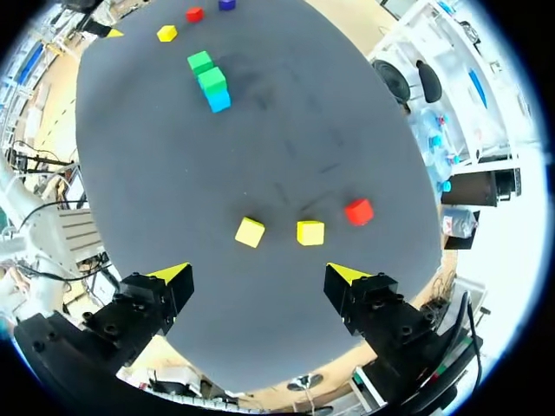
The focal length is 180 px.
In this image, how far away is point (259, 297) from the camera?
271 mm

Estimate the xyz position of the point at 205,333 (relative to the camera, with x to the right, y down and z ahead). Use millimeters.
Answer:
(-113, 247, 265)

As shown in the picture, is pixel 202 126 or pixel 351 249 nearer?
pixel 202 126

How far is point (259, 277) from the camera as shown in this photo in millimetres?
270

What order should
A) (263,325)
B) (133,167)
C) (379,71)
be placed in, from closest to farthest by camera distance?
(133,167) < (263,325) < (379,71)

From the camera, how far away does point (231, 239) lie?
26.4 cm

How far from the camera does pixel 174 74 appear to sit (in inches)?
9.72

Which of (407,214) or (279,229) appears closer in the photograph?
(279,229)

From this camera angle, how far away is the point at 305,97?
26.9cm

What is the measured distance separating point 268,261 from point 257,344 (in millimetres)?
186

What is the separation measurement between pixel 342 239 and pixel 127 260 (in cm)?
37.9

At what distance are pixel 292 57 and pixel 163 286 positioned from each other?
381 millimetres

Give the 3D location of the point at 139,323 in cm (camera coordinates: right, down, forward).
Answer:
(-4.6, 4.4, 4.3)

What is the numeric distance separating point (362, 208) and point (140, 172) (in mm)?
354

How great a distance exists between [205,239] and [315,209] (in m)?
0.17

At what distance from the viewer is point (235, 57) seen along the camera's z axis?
256 mm

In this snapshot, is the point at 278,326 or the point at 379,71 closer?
the point at 278,326

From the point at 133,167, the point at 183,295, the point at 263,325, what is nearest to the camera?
the point at 183,295

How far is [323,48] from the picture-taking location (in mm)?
269

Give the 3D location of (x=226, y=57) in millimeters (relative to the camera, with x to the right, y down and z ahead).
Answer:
(-71, -265, 254)

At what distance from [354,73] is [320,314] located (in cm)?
47.9

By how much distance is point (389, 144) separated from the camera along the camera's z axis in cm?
28.5

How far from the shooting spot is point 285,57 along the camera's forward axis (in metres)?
0.26
